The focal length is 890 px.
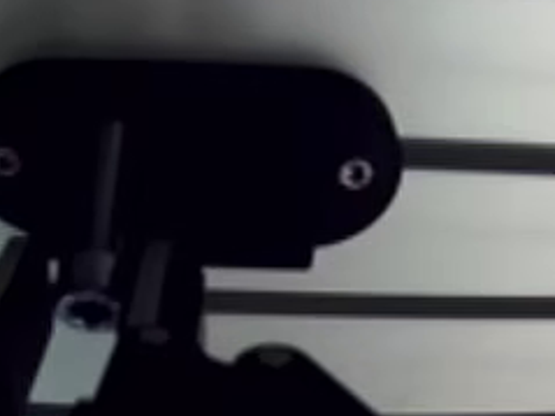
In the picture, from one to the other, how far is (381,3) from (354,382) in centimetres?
12.0

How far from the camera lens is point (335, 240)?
0.212m

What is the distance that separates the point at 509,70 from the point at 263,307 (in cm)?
9.4

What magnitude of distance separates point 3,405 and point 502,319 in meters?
0.158

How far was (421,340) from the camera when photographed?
0.255 m

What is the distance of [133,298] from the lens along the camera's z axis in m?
0.149

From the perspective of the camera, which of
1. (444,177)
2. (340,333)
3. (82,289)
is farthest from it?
(340,333)

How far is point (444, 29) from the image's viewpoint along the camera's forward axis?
0.198m

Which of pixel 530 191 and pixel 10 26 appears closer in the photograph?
pixel 10 26

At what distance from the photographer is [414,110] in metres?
0.210

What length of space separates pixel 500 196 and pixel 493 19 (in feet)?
0.164

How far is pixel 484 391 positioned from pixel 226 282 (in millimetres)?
90

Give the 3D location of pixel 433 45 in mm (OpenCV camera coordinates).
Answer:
(36, -37, 200)

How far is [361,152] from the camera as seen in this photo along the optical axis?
0.204 m

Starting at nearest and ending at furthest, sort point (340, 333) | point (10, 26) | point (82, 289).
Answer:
point (82, 289)
point (10, 26)
point (340, 333)

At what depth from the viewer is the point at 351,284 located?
241 mm

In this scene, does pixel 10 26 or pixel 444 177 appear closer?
pixel 10 26

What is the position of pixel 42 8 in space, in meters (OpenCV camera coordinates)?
(-0.053, -0.045, 0.192)

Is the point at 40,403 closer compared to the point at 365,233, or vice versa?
the point at 365,233

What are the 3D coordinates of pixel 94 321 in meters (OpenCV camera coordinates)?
(-0.036, 0.022, 0.171)

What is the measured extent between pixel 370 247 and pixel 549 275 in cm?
5.3

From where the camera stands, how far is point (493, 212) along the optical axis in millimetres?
229

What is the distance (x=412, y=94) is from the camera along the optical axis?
0.208 metres
